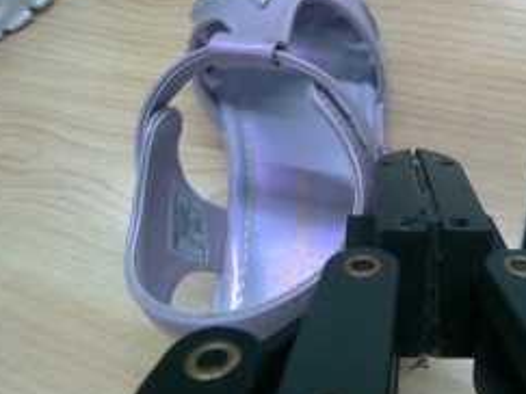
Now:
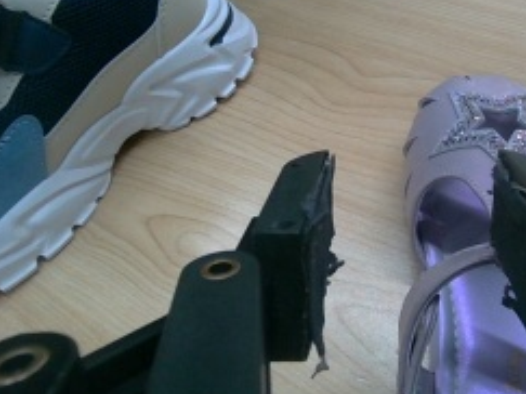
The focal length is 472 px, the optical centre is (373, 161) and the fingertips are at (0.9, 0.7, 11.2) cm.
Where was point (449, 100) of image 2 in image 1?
out of view
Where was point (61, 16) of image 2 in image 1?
out of view
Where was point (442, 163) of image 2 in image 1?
[207, 12]
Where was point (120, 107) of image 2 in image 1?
out of view
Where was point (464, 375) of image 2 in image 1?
[256, 209]
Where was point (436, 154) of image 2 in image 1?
[203, 7]
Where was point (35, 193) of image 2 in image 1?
out of view
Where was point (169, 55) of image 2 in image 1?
out of view
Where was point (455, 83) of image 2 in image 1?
out of view
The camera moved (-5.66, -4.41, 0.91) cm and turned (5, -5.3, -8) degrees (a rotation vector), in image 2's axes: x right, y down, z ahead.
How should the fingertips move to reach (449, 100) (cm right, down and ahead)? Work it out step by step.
In image 1: out of view, so can't triangulate
Depth ≈ 17.5 cm
Right of the camera = (x - centre x) × depth / focal length = (449 - 373) × 17.5 / 472 = 2.8 cm
Down from the camera = (y - centre y) × depth / focal length = (100 - 161) × 17.5 / 472 = -2.3 cm
Offset = (right, down, depth) - fingertips = (2.8, -2.3, 17.5) - (0.9, 0.7, 11.2) = (1.9, -3.0, 6.3) cm
Would closing now pinch that exact spot? no
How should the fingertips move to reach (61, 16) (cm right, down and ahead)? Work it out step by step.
In image 1: out of view, so can't triangulate
Depth ≈ 17.7 cm
Right of the camera = (x - centre x) × depth / focal length = (61 - 373) × 17.7 / 472 = -11.7 cm
Down from the camera = (y - centre y) × depth / focal length = (16 - 161) × 17.7 / 472 = -5.4 cm
Offset = (right, down, depth) - fingertips = (-11.7, -5.4, 17.7) - (0.9, 0.7, 11.2) = (-12.6, -6.1, 6.5) cm
Would closing now pinch that exact spot? no
